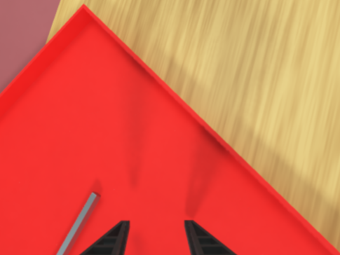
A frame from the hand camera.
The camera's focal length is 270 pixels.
### The tray at [137, 172] — depth?
A. 46 cm
B. 28 cm
C. 11 cm
D. 17 cm
D

### What's the distance from my viewpoint to pixel [41, 91]?
A. 21 cm
B. 41 cm
C. 29 cm
A

### Quick one: pixel [31, 2] or pixel [175, 50], which is farther out from the camera?
A. pixel [175, 50]
B. pixel [31, 2]
B

### Given pixel [85, 15] and pixel [252, 53], return the one closer to the camera.
A. pixel [252, 53]
B. pixel [85, 15]
A

### Along the viewing direction, how far away is pixel [57, 220]?
A. 34 cm
B. 10 cm
C. 63 cm
D. 18 cm
D

### How far does the camera sit from pixel [145, 226]?
A. 16 cm
B. 9 cm
A

